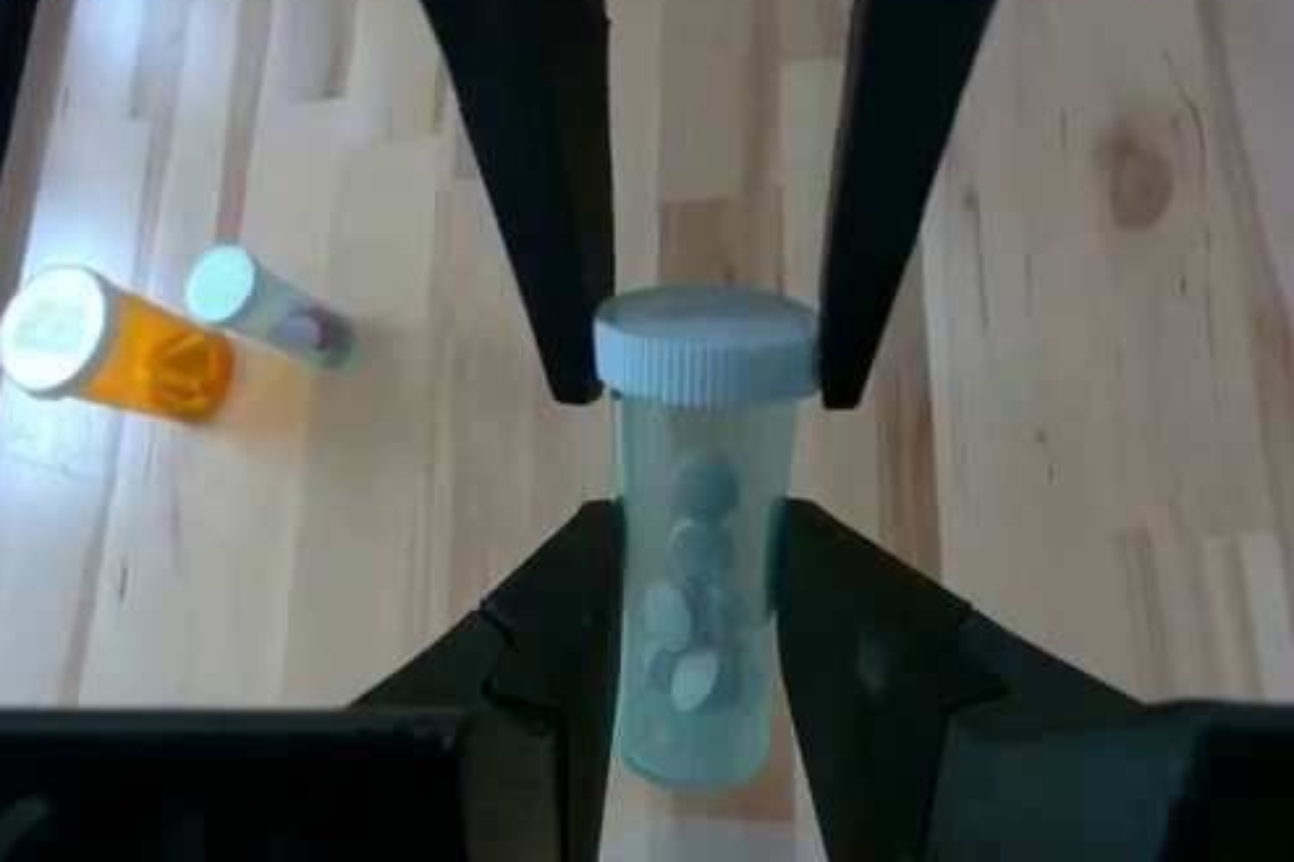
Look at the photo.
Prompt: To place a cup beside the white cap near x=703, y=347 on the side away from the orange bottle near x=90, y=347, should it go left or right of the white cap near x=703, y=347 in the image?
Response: right

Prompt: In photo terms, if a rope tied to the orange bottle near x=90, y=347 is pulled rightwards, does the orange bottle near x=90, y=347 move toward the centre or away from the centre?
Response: toward the centre

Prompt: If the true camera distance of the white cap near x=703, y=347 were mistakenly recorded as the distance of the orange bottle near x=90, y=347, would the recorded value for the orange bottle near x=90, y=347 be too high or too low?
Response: too low

